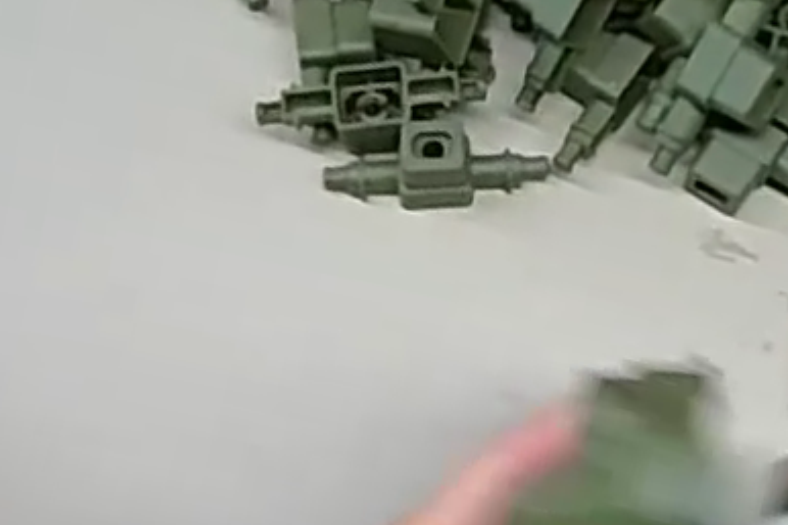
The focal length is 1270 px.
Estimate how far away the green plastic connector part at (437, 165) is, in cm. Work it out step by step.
Endpoints: (322, 173), (551, 162)
True span ≈ 7.0 cm
Span in the image = sqrt((551 - 322)^2 + (173 - 162)^2) = 229 px
Distance from the camera = focal length * true span / span in the image = 1270 * 7.0 / 229 = 38.8 cm
